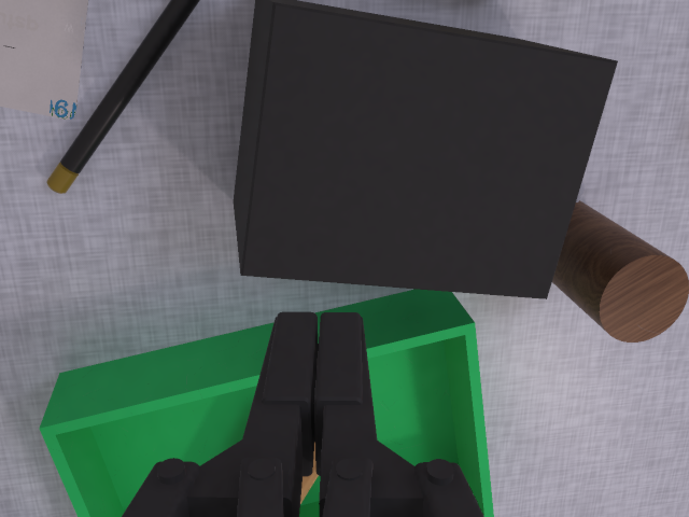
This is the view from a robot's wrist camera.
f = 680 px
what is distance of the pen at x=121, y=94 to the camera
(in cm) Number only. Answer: 26.7
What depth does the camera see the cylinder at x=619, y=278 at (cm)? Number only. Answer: 26.4
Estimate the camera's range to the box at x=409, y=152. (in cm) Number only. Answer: 22.0
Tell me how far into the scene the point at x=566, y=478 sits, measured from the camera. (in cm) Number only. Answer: 40.1
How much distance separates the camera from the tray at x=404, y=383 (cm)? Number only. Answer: 35.0
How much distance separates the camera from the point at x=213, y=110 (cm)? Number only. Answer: 28.4
